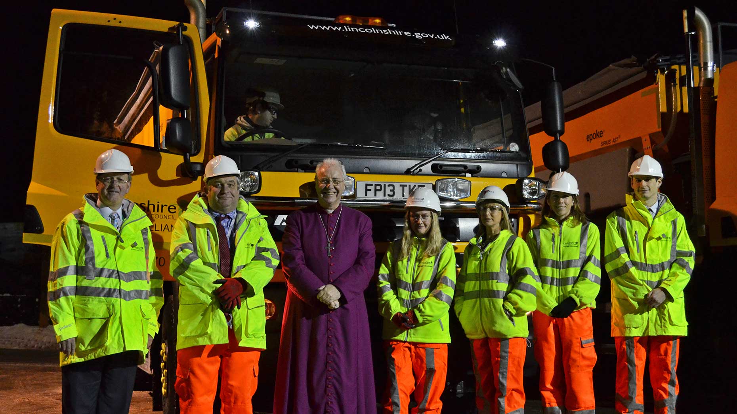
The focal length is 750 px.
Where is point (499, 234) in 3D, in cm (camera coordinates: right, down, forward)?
(86, 18, 490)

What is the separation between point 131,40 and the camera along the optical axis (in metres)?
5.05

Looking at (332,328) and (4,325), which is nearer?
(332,328)

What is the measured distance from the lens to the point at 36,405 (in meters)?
6.97

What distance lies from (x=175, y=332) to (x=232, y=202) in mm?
1104

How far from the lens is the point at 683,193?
5.96 meters

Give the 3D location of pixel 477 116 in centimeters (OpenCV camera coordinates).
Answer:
(82, -68, 562)

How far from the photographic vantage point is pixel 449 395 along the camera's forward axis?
207 inches

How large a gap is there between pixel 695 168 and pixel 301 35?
3119 mm

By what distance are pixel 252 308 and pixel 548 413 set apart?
2095mm

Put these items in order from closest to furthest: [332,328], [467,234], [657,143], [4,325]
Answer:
[332,328], [467,234], [657,143], [4,325]

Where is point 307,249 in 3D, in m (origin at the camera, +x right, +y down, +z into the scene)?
(-0.38, 0.26, 4.61)

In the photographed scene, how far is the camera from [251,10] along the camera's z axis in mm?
5562

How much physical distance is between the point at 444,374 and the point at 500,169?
5.13ft

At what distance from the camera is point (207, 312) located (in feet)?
13.7

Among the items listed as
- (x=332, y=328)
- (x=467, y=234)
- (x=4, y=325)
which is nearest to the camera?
(x=332, y=328)

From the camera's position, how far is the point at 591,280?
4941 millimetres

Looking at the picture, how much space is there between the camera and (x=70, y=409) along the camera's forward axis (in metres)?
3.83

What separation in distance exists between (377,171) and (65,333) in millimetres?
2273

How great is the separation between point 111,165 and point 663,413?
3.72 metres

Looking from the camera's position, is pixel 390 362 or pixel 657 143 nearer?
pixel 390 362

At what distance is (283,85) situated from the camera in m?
5.21
